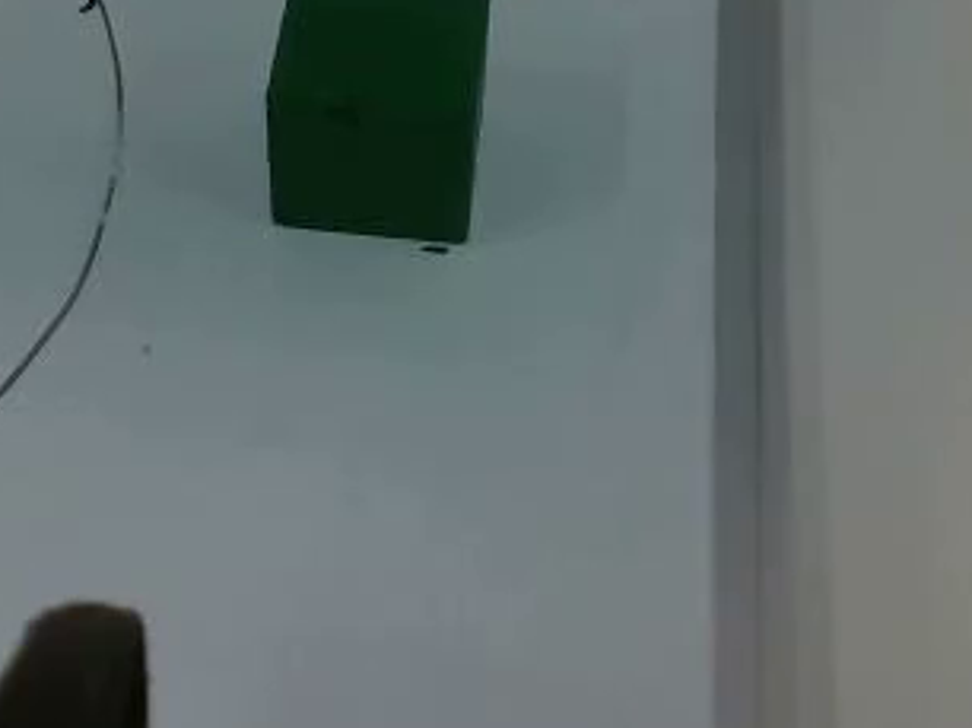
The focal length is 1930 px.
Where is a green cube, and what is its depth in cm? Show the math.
Pixel: (382, 103)
Opposite edges: (267, 93), (482, 113)
Size in pixels = sqrt((482 - 267)^2 + (113 - 93)^2) = 216 px
Real size: about 5.0 cm
Distance from the camera = focal length * real size / size in pixels = 1930 * 5.0 / 216 = 44.7 cm
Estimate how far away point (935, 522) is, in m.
0.43
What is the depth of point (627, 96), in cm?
51.6
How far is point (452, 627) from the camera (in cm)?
41.4
